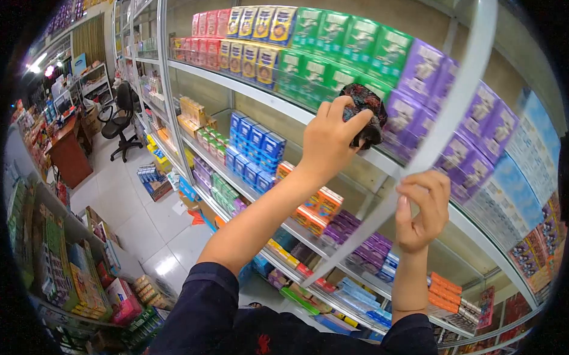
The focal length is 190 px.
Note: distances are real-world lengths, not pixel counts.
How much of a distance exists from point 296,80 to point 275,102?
0.067 metres

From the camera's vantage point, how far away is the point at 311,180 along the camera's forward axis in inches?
9.54

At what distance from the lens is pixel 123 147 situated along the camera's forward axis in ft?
5.903

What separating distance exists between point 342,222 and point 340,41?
1.436 ft

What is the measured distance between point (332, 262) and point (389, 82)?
48.8 centimetres

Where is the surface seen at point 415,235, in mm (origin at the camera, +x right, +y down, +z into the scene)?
(138, 61, 153)

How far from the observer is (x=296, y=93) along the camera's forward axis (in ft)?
1.007

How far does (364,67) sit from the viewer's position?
21.6 centimetres

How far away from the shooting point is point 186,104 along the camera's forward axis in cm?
70.1

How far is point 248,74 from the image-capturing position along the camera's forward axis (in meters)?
0.345

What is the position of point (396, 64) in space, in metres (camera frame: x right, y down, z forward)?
(0.151, -0.155, 0.183)

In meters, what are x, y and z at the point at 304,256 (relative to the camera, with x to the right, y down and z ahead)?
(0.108, 0.432, 0.951)

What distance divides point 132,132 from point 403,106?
2862 mm

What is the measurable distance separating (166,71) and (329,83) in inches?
27.58

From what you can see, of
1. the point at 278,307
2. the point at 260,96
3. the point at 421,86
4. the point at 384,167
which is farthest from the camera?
the point at 278,307

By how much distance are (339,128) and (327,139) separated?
0.070 ft

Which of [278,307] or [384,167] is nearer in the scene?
[384,167]

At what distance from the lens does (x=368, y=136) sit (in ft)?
0.759

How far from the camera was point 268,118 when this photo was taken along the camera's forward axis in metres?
0.862

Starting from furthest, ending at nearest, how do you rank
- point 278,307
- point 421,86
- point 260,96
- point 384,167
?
point 278,307, point 260,96, point 384,167, point 421,86

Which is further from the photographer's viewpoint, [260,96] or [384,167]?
[260,96]

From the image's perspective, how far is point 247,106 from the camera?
91.0 cm
